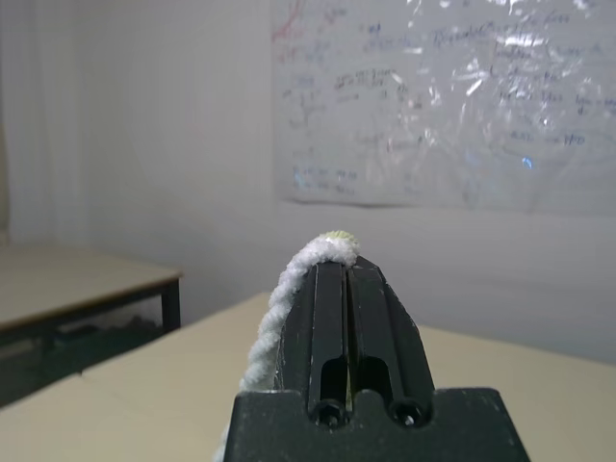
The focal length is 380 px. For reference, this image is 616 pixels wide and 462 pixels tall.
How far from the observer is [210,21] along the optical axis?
1493mm

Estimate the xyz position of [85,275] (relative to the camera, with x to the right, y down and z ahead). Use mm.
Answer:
(-771, 153, 1332)

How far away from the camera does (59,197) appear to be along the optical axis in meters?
2.138

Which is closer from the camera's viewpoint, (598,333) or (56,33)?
(598,333)

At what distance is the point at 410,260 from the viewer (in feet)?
4.106

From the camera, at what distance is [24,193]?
2020 millimetres

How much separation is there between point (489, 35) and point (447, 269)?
0.683 meters

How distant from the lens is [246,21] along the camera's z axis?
1408 millimetres

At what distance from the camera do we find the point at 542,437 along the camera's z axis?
568 mm

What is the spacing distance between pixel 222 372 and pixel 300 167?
33.37 inches

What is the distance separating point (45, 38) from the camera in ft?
6.559

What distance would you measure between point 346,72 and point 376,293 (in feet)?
4.197

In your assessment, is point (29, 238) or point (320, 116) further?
point (29, 238)

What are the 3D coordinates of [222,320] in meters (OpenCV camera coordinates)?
(-0.209, 0.226, 0.982)

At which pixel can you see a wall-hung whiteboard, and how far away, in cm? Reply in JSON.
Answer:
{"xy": [442, 101], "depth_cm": 112.8}

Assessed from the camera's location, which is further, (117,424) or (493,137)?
(493,137)

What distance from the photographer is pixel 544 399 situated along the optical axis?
0.663m

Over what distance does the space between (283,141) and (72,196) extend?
1.418 metres
